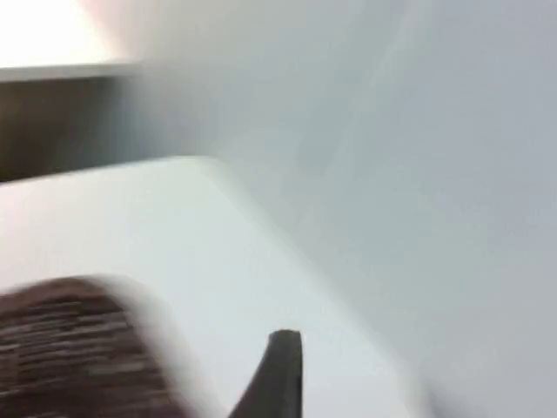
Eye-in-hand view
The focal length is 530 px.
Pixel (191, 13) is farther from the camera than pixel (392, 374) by 0.155 meters.
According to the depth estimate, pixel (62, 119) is 1.000 meters from the camera.
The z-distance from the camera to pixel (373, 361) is 0.606 meters.
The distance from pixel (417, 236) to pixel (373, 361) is 0.158 meters.
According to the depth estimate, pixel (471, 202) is 0.507 meters from the camera.
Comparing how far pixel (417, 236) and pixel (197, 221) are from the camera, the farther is pixel (197, 221).
